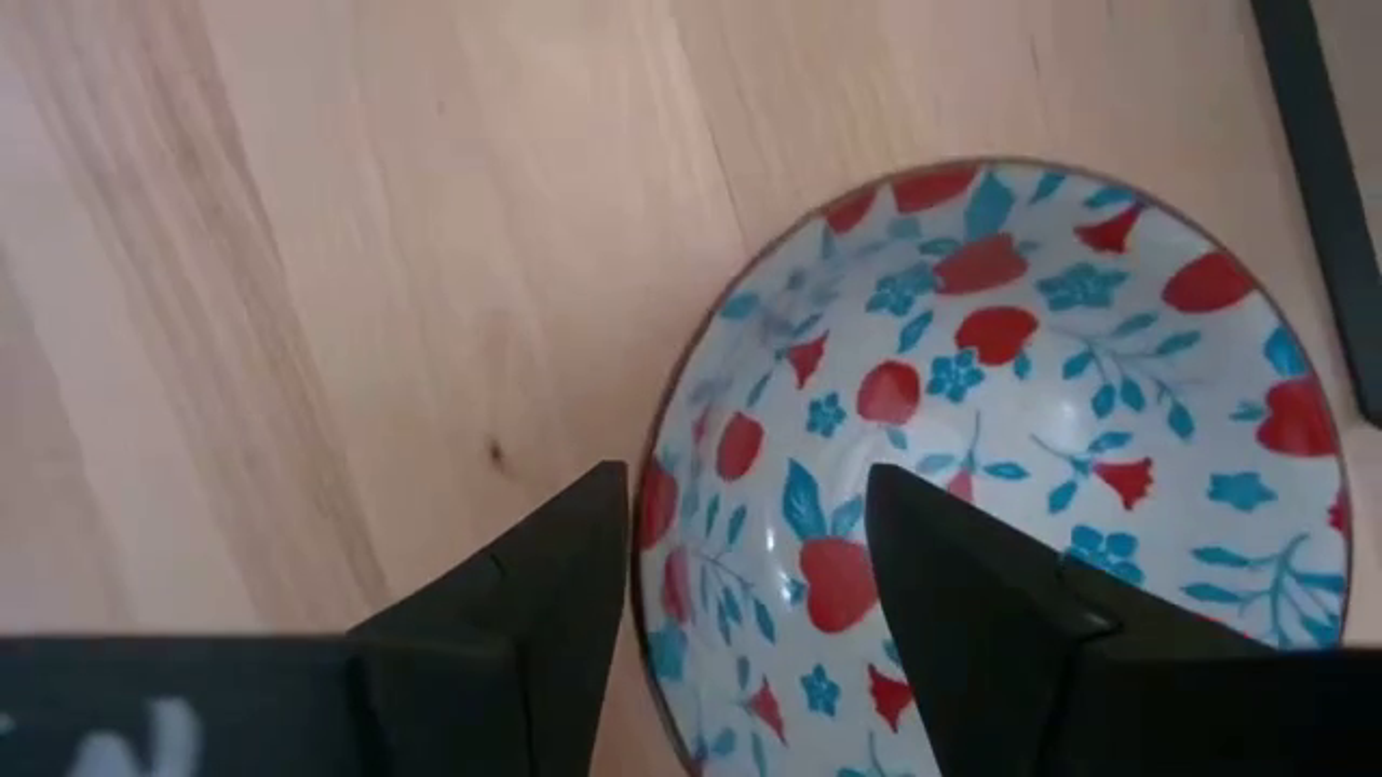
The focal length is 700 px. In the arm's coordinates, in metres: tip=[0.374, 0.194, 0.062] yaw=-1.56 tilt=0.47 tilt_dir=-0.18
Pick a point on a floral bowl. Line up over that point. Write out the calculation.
Floral bowl: at (1037, 432)
Going straight down, the gripper lands at: (729, 497)
Gap right in the picture ≈ 0.069 m
Gap up in the picture ≈ 0.013 m
Picture right, in the arm's axes = (cos(yaw), sin(yaw)) = (cos(-1.56), sin(-1.56)) = (0.011, -1.000)
Picture up, in the arm's axes = (-sin(yaw), cos(yaw)) = (1.000, 0.011)
Move = gap right × picture right + gap up × picture up = 0.069 × (0.011, -1.000) + 0.013 × (1.000, 0.011) = (0.014, -0.069) m
Goal = tip + move = (0.374, 0.194) + (0.014, -0.069) = (0.388, 0.125) m
Distance to move = √(0.014² + (-0.069)²) = 0.070 m
Lined up before moving (within 0.02 m)? 0.070 ≥ 0.02, so no
